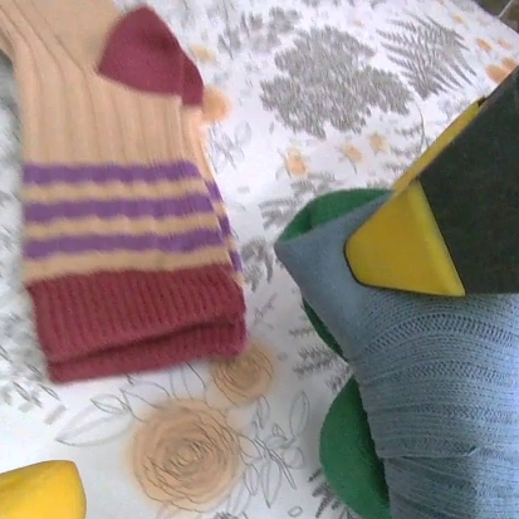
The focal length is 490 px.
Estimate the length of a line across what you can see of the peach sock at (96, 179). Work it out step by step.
Actual size ≈ 9.2 cm
Opposite edges: (21, 194), (206, 158)
Size in pixels = sqrt((206 - 21)^2 + (194 - 158)^2) = 188 px
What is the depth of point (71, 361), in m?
0.18
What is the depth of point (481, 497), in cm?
14.1
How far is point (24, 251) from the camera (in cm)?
19.1
